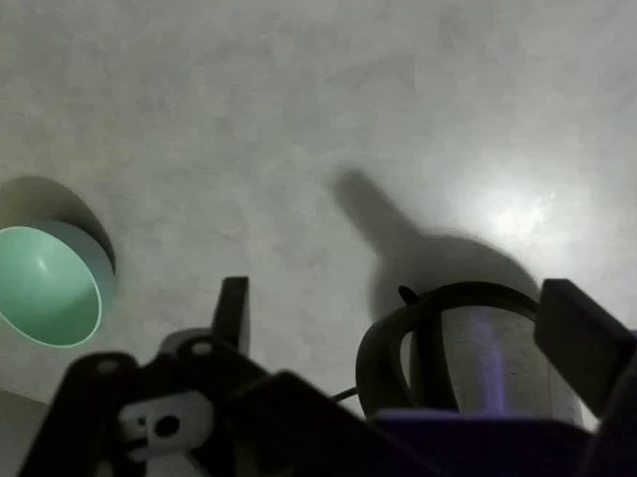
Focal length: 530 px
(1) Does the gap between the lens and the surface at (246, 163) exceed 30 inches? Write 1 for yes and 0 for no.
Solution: 0
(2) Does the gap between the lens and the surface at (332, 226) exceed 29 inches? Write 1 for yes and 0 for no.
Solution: 0
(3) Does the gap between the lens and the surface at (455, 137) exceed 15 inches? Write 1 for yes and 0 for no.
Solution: 1
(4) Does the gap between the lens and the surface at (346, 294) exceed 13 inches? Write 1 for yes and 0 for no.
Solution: 1
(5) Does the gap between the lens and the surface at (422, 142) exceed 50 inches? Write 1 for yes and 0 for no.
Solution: 0
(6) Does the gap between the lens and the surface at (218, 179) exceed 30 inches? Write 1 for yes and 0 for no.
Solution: 0
